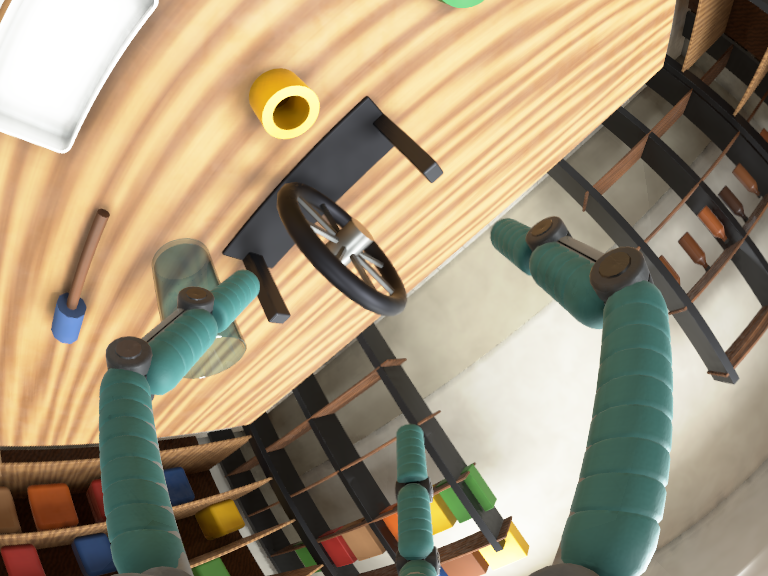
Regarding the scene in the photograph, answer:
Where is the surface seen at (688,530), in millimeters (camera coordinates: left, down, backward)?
(-2671, 2127, -1595)

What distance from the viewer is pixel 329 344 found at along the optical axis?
90.7cm

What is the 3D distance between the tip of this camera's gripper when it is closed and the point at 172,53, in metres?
0.285

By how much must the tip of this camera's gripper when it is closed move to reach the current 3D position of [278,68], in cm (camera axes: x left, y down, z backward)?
(10.3, -23.2, -10.8)

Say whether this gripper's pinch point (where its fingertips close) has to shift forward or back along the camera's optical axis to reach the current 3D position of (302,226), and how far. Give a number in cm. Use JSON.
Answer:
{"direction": "forward", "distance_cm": 13.8}

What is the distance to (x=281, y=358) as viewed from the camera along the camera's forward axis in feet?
2.665

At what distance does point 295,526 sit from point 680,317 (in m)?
3.262

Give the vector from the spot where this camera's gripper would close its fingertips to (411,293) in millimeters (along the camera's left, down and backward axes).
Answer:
(-254, 31, -3009)

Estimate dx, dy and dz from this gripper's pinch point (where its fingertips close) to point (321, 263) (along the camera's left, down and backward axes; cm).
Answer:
(5.6, -4.1, -13.4)

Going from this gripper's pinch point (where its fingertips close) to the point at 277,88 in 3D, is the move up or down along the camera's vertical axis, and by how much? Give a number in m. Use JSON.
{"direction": "up", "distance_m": 0.192}

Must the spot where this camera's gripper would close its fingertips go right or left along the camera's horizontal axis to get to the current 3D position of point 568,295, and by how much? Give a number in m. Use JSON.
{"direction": "right", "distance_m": 0.046}

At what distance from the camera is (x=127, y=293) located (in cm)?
37.6

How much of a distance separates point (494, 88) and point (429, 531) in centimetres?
54.6

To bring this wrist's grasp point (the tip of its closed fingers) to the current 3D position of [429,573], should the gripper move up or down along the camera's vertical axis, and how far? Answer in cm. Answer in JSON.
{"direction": "down", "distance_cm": 9.5}

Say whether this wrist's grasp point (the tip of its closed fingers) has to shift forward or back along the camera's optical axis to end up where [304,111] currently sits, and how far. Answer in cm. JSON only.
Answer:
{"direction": "forward", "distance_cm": 12.6}

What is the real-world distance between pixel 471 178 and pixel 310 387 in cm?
268.7

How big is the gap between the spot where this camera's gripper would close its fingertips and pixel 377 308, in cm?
16.9

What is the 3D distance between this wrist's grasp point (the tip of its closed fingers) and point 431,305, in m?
2.950

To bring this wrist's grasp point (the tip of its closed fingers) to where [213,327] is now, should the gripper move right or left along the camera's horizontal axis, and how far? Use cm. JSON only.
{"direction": "left", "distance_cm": 6.2}

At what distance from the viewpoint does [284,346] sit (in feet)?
2.520
